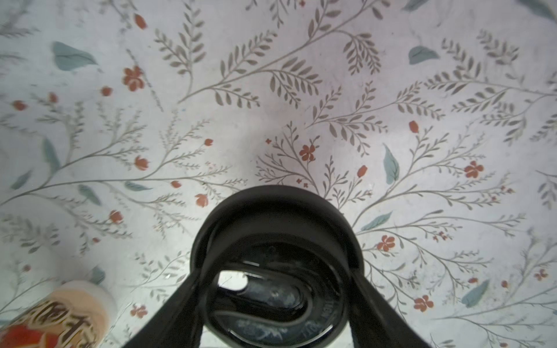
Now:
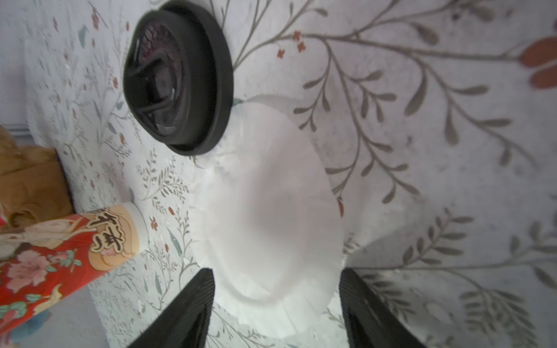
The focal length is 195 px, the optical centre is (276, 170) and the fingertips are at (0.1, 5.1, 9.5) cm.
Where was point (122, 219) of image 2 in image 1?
[95, 315]
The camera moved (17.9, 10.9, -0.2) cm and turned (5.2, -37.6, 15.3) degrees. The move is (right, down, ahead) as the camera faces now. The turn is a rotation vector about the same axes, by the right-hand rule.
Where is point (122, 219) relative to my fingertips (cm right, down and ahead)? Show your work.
Same point in image 1: (95, 315)
Lens distortion: small
Corrected for the turn = (95, 315) rotated by (-5.2, 37.6, -15.3) degrees = (287, 326)
Shift in x = 287 - 122 = 165 px
Pixels from centre = 287 - 276 = 11 px
Depth = (focal length * move right - pixels from centre * move ahead) / shift = (195 * 17.9 - 11 * (-0.2)) / 165 = (3490.5 - (-2.2)) / 165 = 3492.7 / 165 = 21.2 cm
Right of the camera: about -16.7 cm
Down from the camera: about 5.0 cm
Offset = (right, down, depth) - fingertips = (-16.7, 5.0, 21.2) - (0.1, 5.1, 9.5) = (-16.8, -0.1, 11.7) cm
Between the fingers? no
